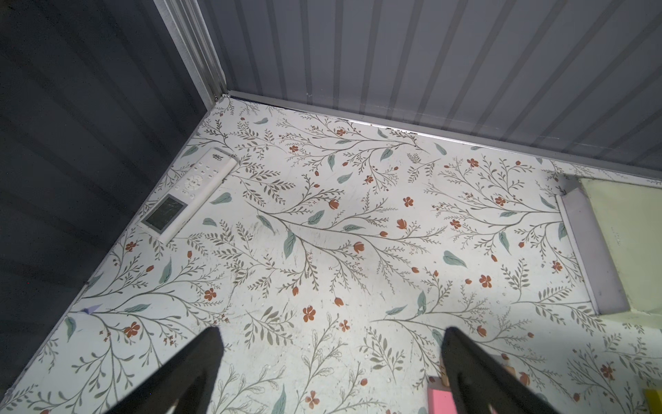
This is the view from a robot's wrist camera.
Measure the width of the white remote from the image. In cm, please. Leave out the unit.
=> 5.3
Can you tell how far the white remote is from the camera in cm? Leave out the unit.
=> 34.7
